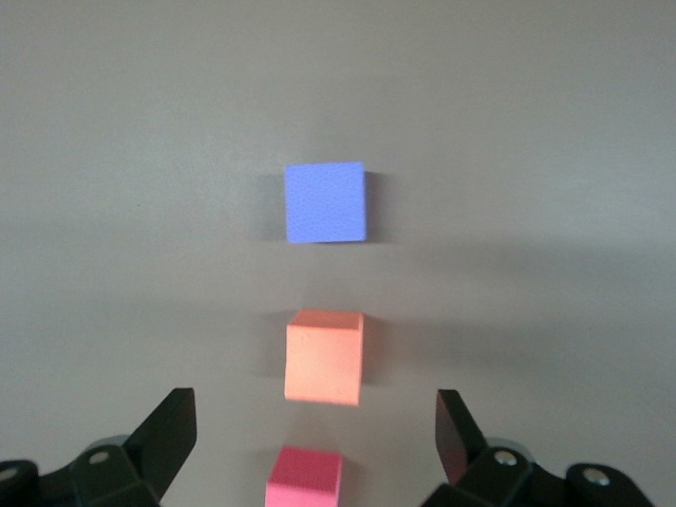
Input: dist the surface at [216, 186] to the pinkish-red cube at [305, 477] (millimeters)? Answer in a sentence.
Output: As the crow flies, the surface at [216, 186] to the pinkish-red cube at [305, 477] is 278 mm.
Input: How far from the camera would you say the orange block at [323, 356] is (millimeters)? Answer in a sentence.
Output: The camera's distance to the orange block at [323, 356] comes out to 331 mm.
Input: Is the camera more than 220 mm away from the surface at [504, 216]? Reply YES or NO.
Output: YES
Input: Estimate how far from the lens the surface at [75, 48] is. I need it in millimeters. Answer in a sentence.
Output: The estimated depth of the surface at [75, 48] from the camera is 379 mm.
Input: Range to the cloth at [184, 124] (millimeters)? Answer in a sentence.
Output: No cloth in view, so I can't say.
